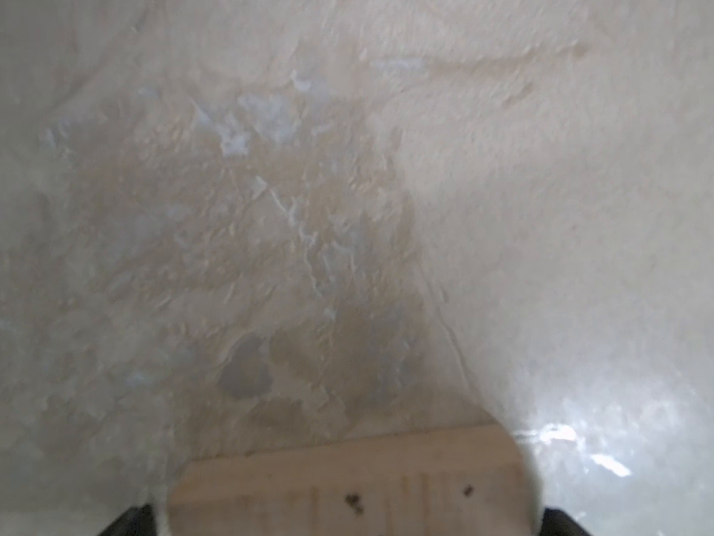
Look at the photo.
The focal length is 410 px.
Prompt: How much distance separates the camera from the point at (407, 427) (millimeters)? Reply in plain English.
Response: From the viewpoint of this photo, the point at (407, 427) is 98 mm away.

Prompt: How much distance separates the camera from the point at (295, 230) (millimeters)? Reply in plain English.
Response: From the viewpoint of this photo, the point at (295, 230) is 90 mm away.

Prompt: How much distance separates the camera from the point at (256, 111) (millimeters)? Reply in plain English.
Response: From the viewpoint of this photo, the point at (256, 111) is 86 mm away.

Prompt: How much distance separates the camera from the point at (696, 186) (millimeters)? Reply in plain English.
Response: From the viewpoint of this photo, the point at (696, 186) is 90 mm away.

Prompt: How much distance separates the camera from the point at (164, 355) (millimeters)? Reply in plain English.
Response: From the viewpoint of this photo, the point at (164, 355) is 94 mm away.

